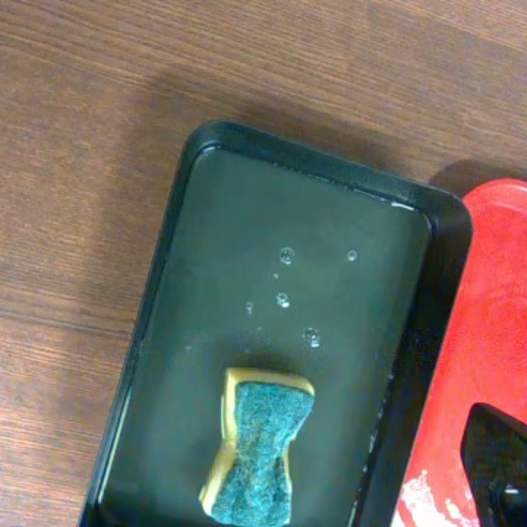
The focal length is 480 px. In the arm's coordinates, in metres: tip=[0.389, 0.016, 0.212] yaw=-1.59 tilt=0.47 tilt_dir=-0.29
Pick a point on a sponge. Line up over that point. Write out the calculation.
Sponge: at (246, 495)
Where the gripper would land: (186, 315)
Error right in the picture ≈ 0.037 m
Error up in the picture ≈ -0.110 m
Picture right, in the arm's axes = (cos(yaw), sin(yaw)) = (cos(-1.59), sin(-1.59)) = (-0.019, -1.000)
Picture up, in the arm's axes = (-sin(yaw), cos(yaw)) = (1.000, -0.019)
Move = error right × picture right + error up × picture up = 0.037 × (-0.019, -1.000) + (-0.110) × (1.000, -0.019) = (-0.111, -0.035) m
Target = tip + move = (0.389, 0.016) + (-0.111, -0.035) = (0.278, -0.019) m
Length of the move = √((-0.111)² + (-0.035)²) = 0.116 m
Lined up before moving (within 0.02 m)? 0.116 ≥ 0.02, so no
